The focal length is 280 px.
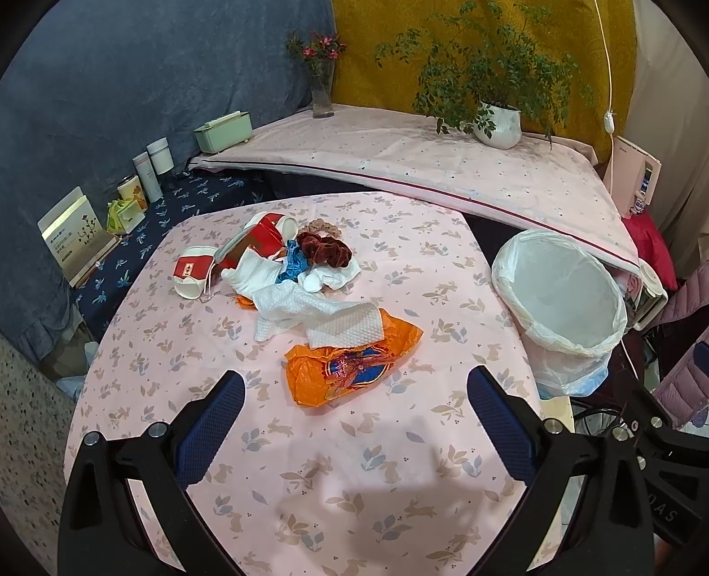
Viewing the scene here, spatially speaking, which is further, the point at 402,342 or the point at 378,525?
the point at 402,342

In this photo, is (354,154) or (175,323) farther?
(354,154)

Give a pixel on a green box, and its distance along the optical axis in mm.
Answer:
(223, 130), 766 mm

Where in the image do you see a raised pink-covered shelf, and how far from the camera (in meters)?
(420, 164), 0.577 meters

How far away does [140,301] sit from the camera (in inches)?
15.94

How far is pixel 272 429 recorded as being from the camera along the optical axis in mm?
250

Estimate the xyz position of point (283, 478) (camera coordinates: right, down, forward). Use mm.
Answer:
(-68, 183, 213)

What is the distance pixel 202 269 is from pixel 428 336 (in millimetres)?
356

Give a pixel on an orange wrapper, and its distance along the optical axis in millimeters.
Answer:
(351, 364), 292 millimeters

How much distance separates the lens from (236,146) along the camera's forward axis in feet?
2.761

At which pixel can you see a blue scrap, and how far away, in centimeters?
(292, 267), 36.7 centimeters

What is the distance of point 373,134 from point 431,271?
0.600 metres

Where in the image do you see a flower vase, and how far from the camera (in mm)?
[322,88], 969 mm

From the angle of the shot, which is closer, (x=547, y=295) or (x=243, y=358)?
(x=243, y=358)

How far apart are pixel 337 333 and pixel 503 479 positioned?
23.9 centimetres

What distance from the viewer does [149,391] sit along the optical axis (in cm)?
27.8

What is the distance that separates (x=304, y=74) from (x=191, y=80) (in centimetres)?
55.2

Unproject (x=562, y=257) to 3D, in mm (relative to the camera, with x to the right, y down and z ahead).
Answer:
(387, -58, 405)

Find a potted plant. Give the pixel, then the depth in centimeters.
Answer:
(497, 124), 62.6 centimeters

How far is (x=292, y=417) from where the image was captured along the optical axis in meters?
0.259

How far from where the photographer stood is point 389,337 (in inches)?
12.11

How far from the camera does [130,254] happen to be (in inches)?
21.81

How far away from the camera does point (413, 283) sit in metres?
0.375
